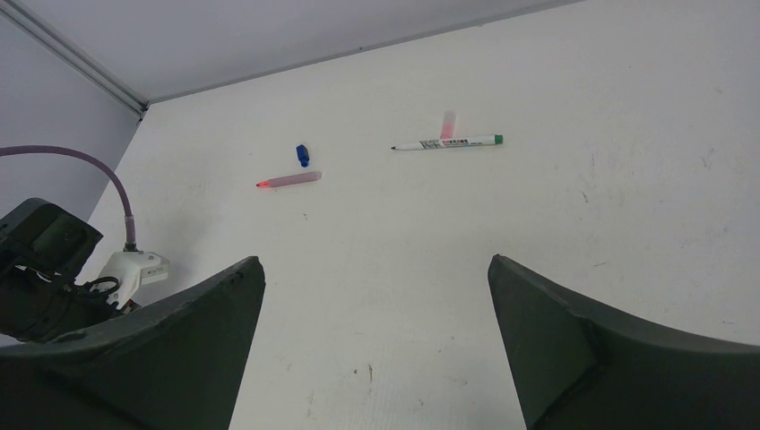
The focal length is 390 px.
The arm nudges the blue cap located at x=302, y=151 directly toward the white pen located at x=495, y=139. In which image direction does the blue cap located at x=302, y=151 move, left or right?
right
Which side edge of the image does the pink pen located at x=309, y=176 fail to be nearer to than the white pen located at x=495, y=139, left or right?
right
